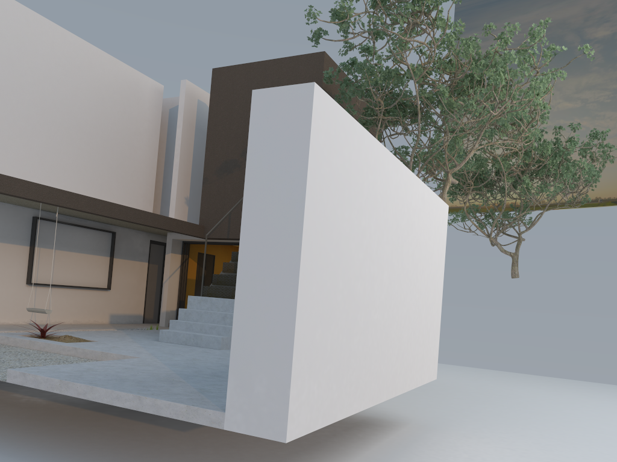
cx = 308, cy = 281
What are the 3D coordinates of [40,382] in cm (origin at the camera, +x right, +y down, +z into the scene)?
(-225, 85, 447)

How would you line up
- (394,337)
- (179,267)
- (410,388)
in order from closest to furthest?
(394,337), (410,388), (179,267)

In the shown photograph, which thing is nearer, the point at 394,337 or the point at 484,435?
the point at 394,337

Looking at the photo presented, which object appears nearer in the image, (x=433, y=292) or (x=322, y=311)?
(x=322, y=311)

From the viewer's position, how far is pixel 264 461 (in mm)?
5079

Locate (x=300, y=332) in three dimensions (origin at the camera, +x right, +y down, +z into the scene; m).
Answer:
(-0.05, 0.34, 3.51)

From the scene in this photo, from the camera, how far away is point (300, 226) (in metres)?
3.47

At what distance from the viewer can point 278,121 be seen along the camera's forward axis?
3601mm

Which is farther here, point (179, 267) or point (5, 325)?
point (179, 267)

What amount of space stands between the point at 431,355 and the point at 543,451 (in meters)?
1.69

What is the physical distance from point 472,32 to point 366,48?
14716mm

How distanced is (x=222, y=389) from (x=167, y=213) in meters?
9.77

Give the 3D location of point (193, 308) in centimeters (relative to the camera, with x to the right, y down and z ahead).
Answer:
(-186, 44, 864)

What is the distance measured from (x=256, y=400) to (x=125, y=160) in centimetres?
990

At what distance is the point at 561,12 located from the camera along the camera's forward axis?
765 inches

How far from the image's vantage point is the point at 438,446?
241 inches

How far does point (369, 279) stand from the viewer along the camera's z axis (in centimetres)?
461

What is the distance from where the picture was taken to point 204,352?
23.6ft

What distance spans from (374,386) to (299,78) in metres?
7.74

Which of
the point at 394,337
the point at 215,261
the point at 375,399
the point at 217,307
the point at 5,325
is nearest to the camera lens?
the point at 375,399

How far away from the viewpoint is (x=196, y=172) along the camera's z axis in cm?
1294

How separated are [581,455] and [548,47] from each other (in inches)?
231

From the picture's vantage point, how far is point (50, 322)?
10.5 meters
